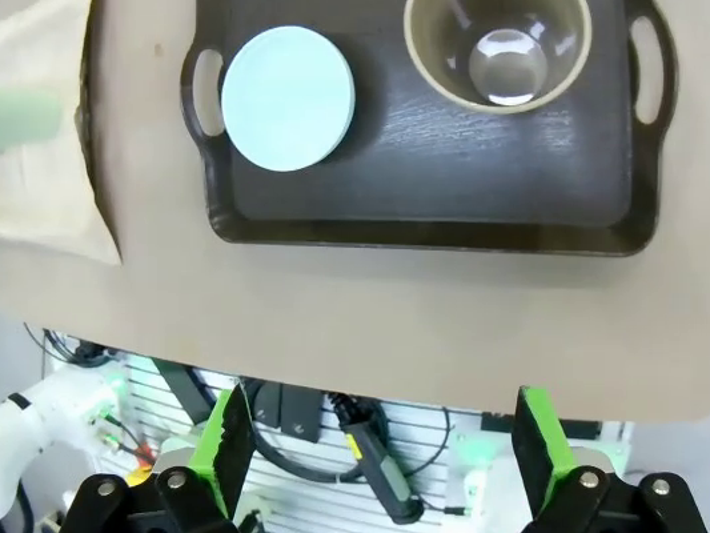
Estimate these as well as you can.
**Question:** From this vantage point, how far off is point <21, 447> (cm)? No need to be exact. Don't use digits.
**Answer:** Sixty-three centimetres.

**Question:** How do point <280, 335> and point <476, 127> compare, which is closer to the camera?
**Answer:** Point <476, 127>.

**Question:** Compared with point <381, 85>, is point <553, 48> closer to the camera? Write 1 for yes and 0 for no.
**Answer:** 1

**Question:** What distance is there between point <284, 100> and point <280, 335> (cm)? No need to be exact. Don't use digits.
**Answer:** Twenty-three centimetres.

